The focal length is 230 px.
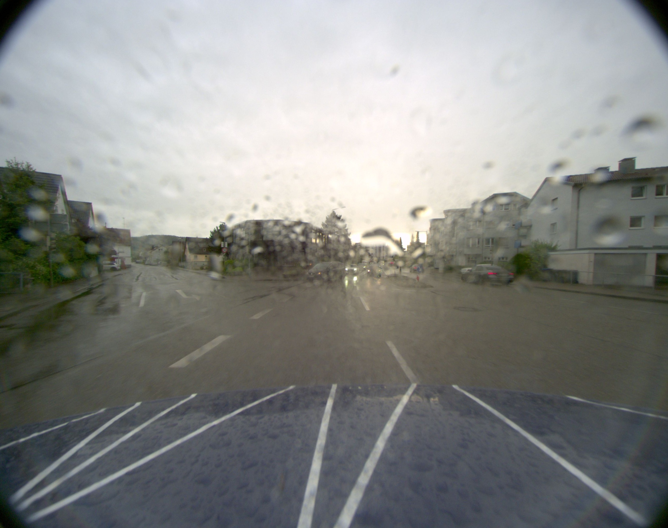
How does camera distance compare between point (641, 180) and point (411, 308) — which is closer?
point (411, 308)

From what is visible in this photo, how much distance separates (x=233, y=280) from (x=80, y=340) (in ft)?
54.8

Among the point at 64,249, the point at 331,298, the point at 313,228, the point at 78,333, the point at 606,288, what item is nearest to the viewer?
the point at 78,333

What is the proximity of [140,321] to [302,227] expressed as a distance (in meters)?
30.7

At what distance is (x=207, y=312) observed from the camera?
7975 millimetres

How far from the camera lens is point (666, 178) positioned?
1981 centimetres

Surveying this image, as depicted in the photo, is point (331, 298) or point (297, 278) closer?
point (331, 298)

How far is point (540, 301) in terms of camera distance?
9.69m

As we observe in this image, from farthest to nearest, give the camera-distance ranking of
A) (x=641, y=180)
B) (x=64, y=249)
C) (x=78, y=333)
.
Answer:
1. (x=641, y=180)
2. (x=64, y=249)
3. (x=78, y=333)

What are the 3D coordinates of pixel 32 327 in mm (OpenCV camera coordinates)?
(-8318, 1655, 6434)

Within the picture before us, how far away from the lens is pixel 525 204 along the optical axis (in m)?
37.0

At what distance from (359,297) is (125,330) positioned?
8303 mm

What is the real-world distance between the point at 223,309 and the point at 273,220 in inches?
1109

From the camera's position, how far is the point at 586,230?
71.7 ft

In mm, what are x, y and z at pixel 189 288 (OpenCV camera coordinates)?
(-9366, 1399, 15008)

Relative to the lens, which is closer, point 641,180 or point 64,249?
point 64,249

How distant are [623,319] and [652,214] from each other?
961 inches

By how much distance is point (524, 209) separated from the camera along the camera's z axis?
3711 cm

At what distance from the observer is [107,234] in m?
29.8

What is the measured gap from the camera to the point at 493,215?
39283mm

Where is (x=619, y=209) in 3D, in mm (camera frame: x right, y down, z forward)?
(25385, -5060, 20976)

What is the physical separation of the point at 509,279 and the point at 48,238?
96.3 ft

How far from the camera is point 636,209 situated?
2056cm
